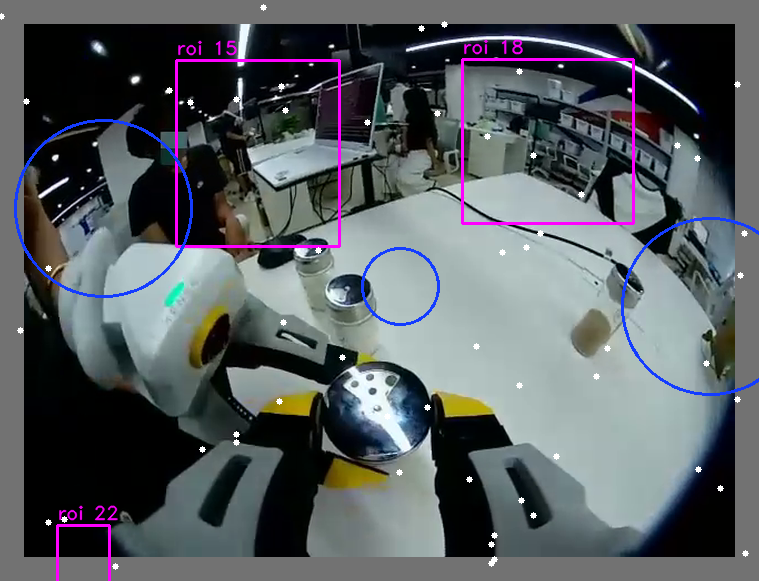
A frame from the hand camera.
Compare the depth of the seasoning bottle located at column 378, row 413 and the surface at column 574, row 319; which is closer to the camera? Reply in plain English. The seasoning bottle located at column 378, row 413, I think.
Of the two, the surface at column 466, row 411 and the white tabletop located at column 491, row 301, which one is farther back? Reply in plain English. The white tabletop located at column 491, row 301, I'd say.
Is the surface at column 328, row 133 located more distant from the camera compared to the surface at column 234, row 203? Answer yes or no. No.
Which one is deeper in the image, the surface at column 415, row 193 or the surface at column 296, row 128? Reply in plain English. The surface at column 296, row 128 is more distant.
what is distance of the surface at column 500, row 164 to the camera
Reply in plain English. Its depth is about 267.1 cm.
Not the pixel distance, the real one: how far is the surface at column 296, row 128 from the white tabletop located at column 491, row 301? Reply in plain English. Around 299.9 cm.
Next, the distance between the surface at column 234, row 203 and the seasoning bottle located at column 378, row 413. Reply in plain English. Straight line: 380.5 cm.
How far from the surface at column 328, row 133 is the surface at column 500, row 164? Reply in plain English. Looks like 312.3 cm.
